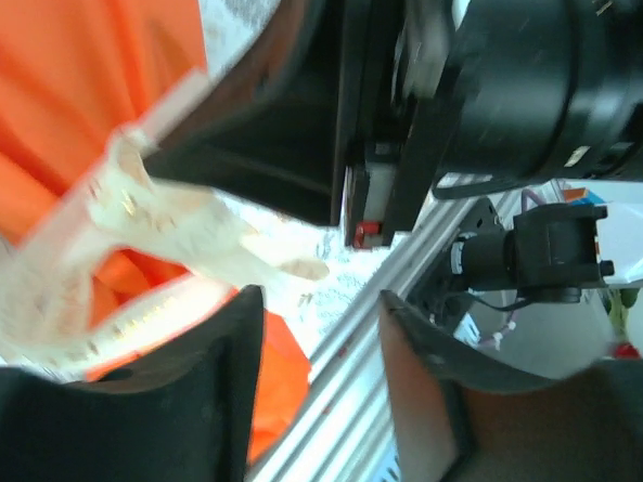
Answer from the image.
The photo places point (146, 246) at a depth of 186 millimeters.
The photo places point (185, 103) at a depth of 218 millimeters.
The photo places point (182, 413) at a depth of 65 millimeters.
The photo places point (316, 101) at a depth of 119 millimeters.
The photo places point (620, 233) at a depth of 341 millimeters.
